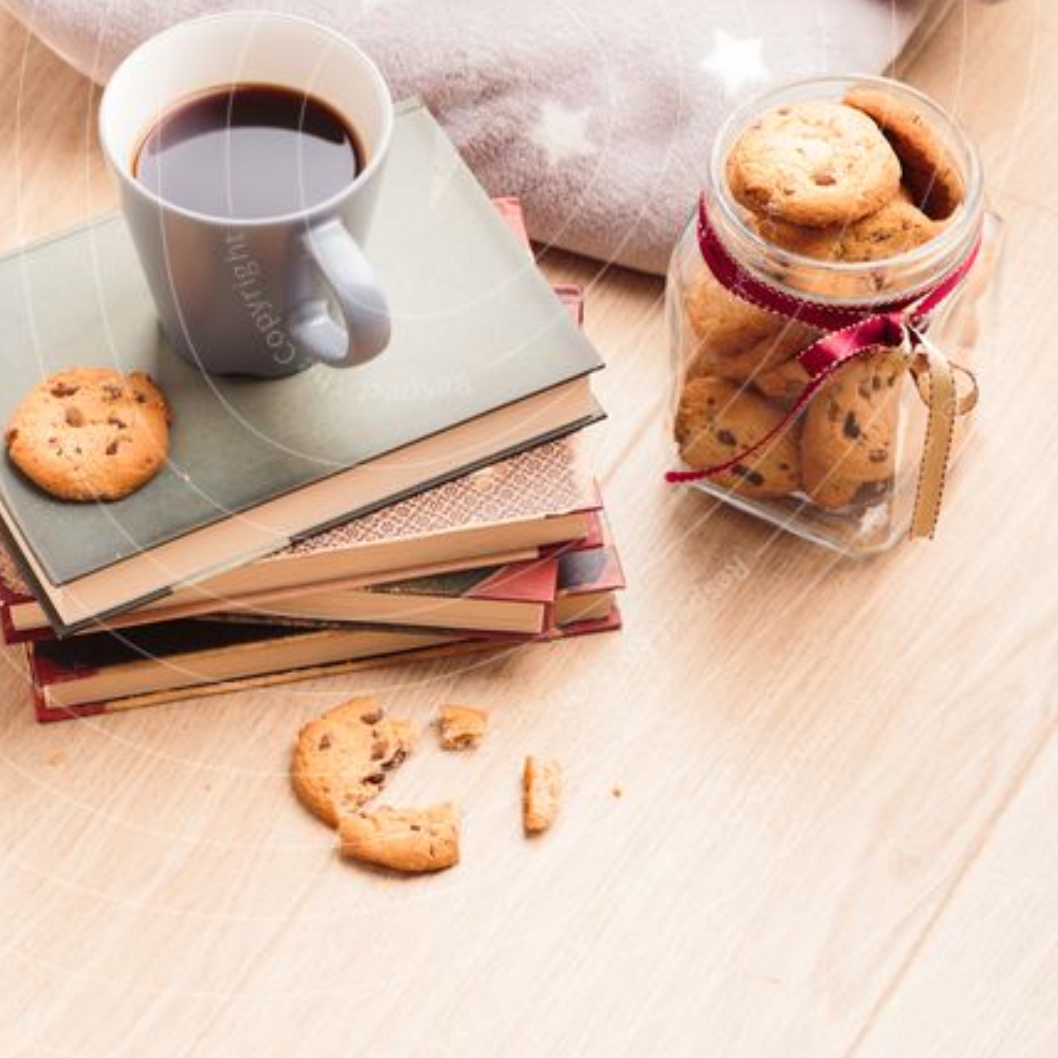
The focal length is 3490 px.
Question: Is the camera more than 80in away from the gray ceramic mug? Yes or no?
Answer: No

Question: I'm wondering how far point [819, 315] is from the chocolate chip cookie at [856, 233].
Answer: Looks like 1.1in.

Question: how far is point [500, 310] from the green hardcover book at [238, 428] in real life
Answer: That's roughly 3.6in.

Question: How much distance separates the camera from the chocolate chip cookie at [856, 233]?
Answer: Roughly 41.9in from the viewpoint.

